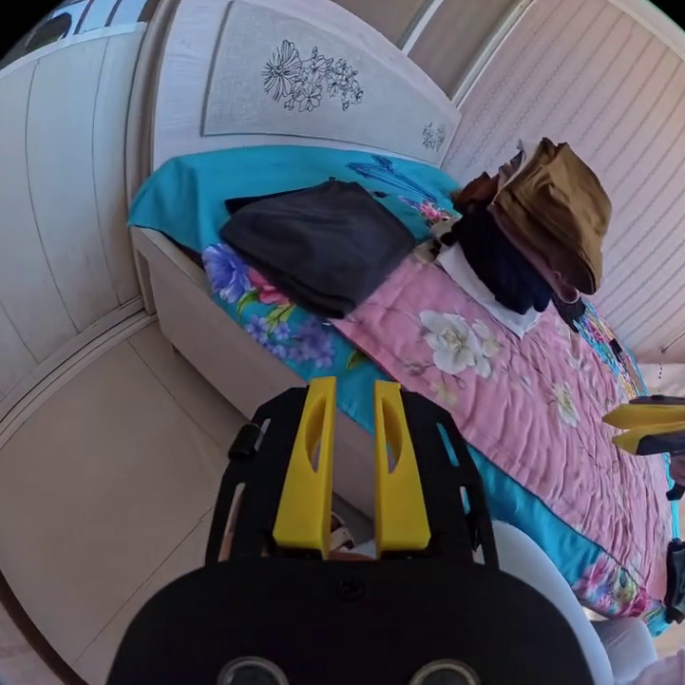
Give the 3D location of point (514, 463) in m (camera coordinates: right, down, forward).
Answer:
(0.244, 0.166, 0.306)

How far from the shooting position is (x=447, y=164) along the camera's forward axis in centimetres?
170.0

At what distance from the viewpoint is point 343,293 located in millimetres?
343

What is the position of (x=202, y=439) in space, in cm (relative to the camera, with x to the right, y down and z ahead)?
(-42.3, 27.6, 71.0)

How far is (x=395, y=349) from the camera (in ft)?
1.131

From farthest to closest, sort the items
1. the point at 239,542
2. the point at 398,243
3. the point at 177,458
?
the point at 177,458 → the point at 398,243 → the point at 239,542

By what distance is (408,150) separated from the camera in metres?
1.207

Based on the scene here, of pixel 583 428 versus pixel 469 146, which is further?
pixel 469 146

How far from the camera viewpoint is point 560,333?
65.6cm

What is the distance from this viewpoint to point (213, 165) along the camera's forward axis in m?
0.452

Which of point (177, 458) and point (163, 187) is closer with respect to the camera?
point (163, 187)

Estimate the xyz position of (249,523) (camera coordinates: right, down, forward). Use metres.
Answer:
(-0.026, 0.046, 0.058)

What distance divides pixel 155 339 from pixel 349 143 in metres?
1.006

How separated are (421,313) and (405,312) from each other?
2.9 cm

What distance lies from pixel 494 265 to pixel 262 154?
60.5 centimetres

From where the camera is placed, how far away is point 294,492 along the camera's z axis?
0.220ft

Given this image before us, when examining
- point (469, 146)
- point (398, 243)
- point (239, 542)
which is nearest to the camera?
point (239, 542)

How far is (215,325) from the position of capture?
438 mm

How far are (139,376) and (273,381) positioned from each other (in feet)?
2.178

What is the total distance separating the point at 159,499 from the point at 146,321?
0.640 m

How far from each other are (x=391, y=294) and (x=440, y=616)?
0.388 m

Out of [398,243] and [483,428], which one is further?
[398,243]

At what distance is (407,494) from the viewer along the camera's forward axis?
6.6 cm
